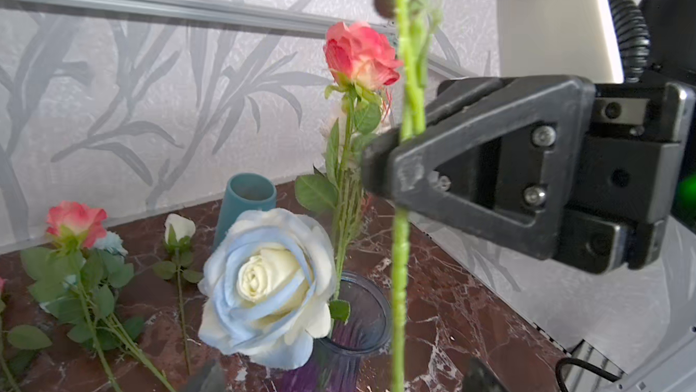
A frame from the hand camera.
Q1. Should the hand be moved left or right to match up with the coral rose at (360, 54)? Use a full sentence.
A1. The side of the gripper that the coral rose at (360, 54) is on is the right.

